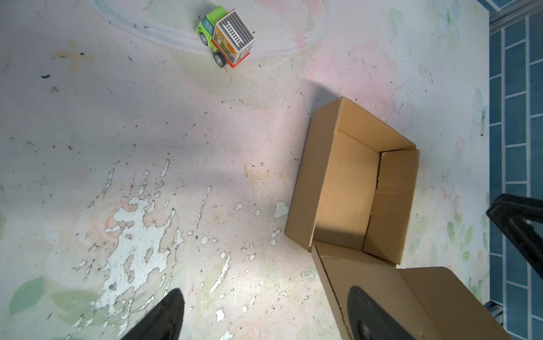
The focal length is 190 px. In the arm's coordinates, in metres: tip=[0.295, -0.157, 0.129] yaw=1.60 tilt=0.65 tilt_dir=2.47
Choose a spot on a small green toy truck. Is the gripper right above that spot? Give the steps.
Small green toy truck: at (226, 38)
Going straight down, the gripper lands at: (211, 238)
Error right in the image ≈ 0.005 m
Error up in the image ≈ 0.177 m
Image right, in the arm's axes = (cos(yaw), sin(yaw)) = (cos(1.60), sin(1.60)) = (-0.029, 1.000)
Image up, in the arm's axes = (-sin(yaw), cos(yaw)) = (-1.000, -0.029)
Move = error right × image right + error up × image up = 0.005 × (-0.029, 1.000) + 0.177 × (-1.000, -0.029) = (-0.177, 0.000) m
New position = tip + move = (0.295, -0.157) + (-0.177, 0.000) = (0.118, -0.157) m
Distance to move = √((-0.177)² + 0.000²) = 0.177 m
Lined up (within 0.02 m)? 0.177 ≥ 0.02, so no
